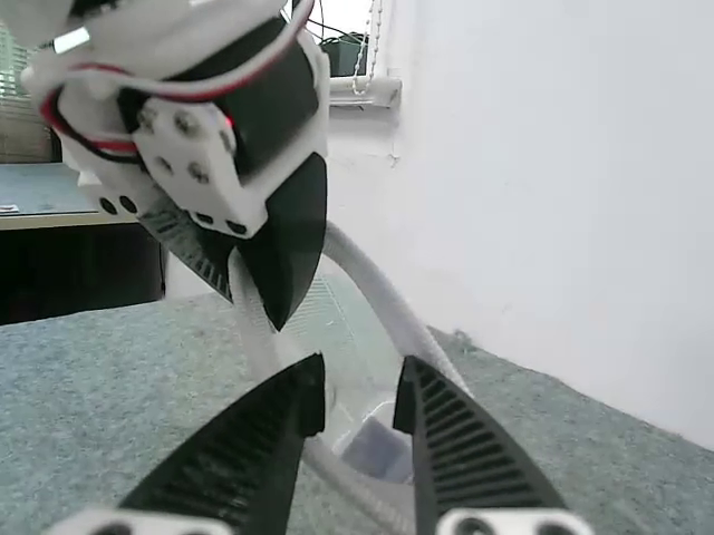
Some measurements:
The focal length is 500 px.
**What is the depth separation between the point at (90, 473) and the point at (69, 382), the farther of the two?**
Approximately 7.7 cm

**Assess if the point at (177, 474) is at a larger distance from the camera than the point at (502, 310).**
No

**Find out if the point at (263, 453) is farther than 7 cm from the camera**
Yes

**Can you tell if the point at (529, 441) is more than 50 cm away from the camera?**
No

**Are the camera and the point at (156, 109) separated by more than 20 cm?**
No

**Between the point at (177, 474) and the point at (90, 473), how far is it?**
Approximately 24.8 cm

